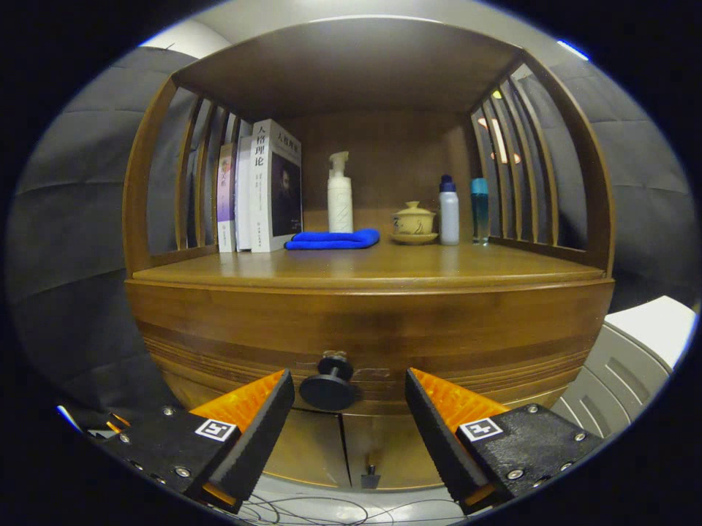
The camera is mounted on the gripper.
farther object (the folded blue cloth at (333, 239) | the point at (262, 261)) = The folded blue cloth at (333, 239).
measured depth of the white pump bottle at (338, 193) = 0.413 meters.
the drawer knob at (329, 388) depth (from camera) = 0.138 meters.
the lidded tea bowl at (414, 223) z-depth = 0.389 meters.
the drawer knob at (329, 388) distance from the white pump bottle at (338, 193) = 0.363 meters.
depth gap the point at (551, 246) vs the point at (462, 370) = 0.063 meters.
